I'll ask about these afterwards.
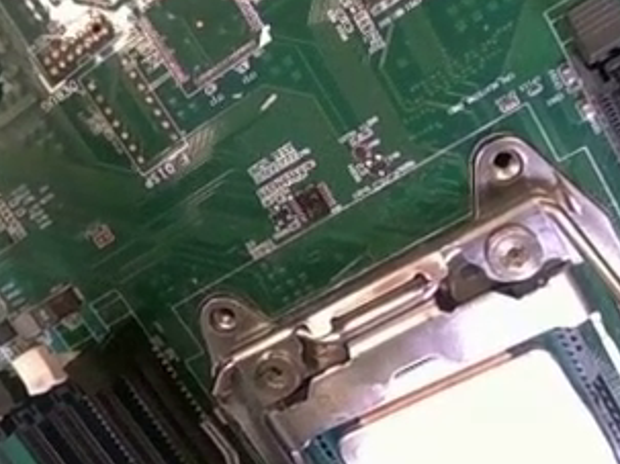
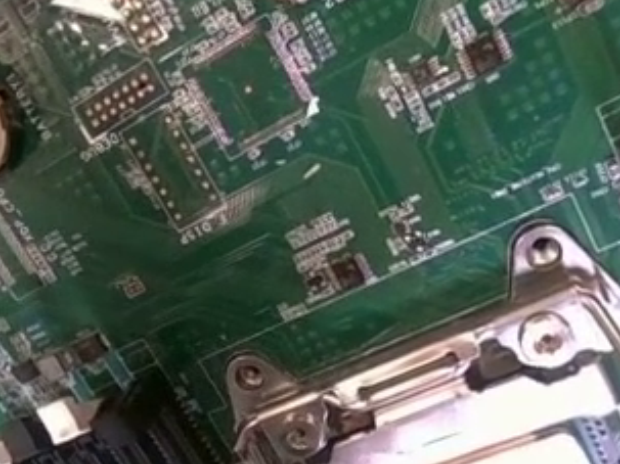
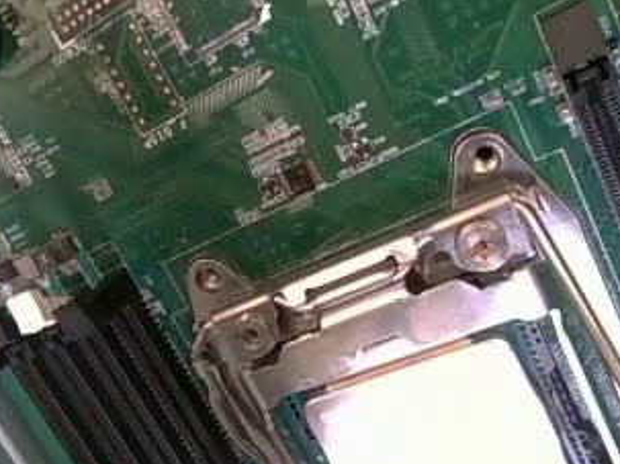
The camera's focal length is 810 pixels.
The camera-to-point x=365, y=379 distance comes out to 15.2 cm.
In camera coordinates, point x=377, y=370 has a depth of 15.1 cm.
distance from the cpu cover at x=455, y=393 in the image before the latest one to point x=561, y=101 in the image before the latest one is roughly 4.9 cm
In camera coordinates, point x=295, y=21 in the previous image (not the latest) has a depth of 13.1 cm.
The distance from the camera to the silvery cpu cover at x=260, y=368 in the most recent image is 15.6 cm.
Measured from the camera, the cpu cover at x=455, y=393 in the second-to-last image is 13.9 cm away.
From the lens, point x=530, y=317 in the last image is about 14.1 cm away.
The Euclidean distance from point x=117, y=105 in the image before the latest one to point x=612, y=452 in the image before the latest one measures 10.3 cm.
